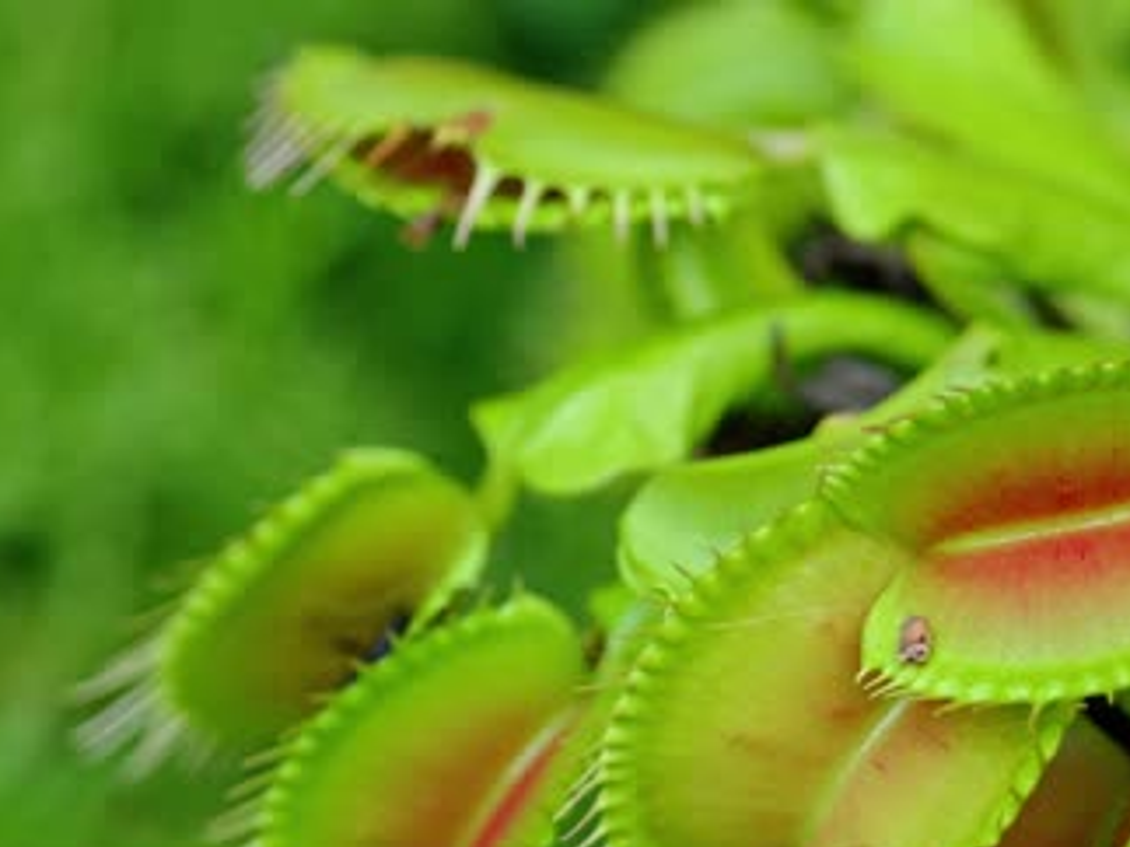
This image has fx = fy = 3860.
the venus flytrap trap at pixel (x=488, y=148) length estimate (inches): 1.1
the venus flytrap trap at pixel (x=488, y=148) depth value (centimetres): 21.2
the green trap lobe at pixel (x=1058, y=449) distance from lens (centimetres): 18.2
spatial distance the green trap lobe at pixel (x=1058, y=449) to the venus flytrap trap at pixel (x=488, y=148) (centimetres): 4.4
